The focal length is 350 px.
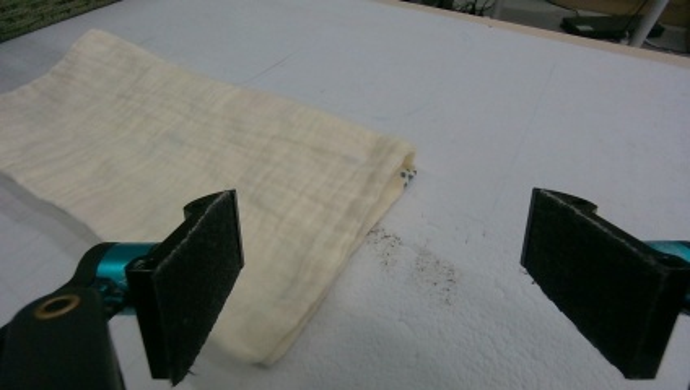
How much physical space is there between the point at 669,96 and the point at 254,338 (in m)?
0.332

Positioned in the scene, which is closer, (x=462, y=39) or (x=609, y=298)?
(x=609, y=298)

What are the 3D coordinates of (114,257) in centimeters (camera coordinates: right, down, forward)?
(-4.8, 1.3, 7.3)

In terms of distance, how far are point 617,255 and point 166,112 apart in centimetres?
27.0

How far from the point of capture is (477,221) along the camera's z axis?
0.606 feet

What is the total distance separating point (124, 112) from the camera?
0.259 metres

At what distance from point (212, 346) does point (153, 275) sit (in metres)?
0.095

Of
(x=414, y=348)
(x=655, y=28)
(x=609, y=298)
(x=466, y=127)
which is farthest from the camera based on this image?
(x=655, y=28)

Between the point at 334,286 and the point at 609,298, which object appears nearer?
the point at 609,298

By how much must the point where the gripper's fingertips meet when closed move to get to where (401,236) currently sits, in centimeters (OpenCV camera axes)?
(2.0, 1.3, 6.7)

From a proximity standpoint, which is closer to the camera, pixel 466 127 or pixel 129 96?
pixel 466 127

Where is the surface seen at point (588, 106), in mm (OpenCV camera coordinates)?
(178, -65, 255)

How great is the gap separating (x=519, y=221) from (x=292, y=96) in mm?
181

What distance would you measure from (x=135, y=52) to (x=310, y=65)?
143 mm

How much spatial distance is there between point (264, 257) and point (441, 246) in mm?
87

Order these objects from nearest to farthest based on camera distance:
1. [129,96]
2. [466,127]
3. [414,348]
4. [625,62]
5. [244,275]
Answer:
[414,348] → [244,275] → [466,127] → [129,96] → [625,62]

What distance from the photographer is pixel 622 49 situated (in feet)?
1.066

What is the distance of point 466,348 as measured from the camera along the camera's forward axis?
141 mm

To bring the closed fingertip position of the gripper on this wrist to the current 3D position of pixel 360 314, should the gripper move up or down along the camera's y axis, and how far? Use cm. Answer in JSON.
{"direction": "down", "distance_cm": 4.3}

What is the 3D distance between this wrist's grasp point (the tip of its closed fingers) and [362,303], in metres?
0.058

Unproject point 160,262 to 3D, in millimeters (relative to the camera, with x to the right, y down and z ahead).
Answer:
(-34, 12, 66)

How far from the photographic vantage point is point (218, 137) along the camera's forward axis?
236 mm

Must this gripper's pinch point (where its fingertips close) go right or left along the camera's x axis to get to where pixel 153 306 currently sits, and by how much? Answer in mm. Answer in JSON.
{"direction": "left", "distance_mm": 43}

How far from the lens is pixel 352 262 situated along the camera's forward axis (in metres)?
0.169

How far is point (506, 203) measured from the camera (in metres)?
0.193

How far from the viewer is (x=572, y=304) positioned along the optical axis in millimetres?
81

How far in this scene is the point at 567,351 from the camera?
139mm
